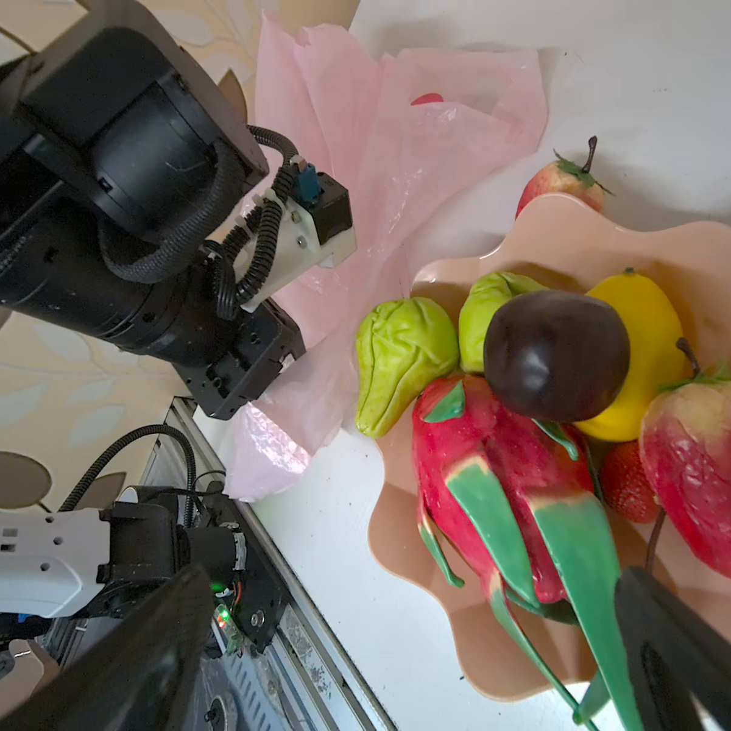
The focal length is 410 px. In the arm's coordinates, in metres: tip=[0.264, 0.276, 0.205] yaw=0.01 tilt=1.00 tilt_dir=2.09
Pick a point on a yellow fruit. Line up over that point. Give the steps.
Yellow fruit: pixel (636, 298)
Spot straight below the gripper: (557, 556)
Offset right in the picture ≈ 0.046 m
Offset up in the picture ≈ 0.110 m
Picture right, in the arm's axes = (cos(yaw), sin(yaw)) = (cos(0.01), sin(0.01)) = (1.000, 0.010)
Picture up, in the arm's axes = (-sin(yaw), cos(yaw)) = (-0.010, 1.000)
Move = offset right × picture right + offset up × picture up = 0.046 × (1.000, 0.010) + 0.110 × (-0.010, 1.000) = (0.045, 0.110) m
New position = tip + move = (0.264, 0.276) + (0.045, 0.110) = (0.309, 0.386) m
Length of the move = √(0.045² + 0.110²) = 0.119 m
Already lined up (within 0.02 m)? 0.119 ≥ 0.02, so no
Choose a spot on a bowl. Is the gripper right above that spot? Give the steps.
Bowl: pixel (563, 245)
Spot straight below the gripper: (557, 556)
Offset right in the picture ≈ 0.013 m
Offset up in the picture ≈ 0.162 m
Picture right, in the arm's axes = (cos(yaw), sin(yaw)) = (cos(0.01), sin(0.01)) = (1.000, 0.010)
Picture up, in the arm's axes = (-sin(yaw), cos(yaw)) = (-0.010, 1.000)
Move = offset right × picture right + offset up × picture up = 0.013 × (1.000, 0.010) + 0.162 × (-0.010, 1.000) = (0.011, 0.162) m
New position = tip + move = (0.264, 0.276) + (0.011, 0.162) = (0.275, 0.438) m
Length of the move = √(0.011² + 0.162²) = 0.162 m
Lined up (within 0.02 m)? 0.162 ≥ 0.02, so no
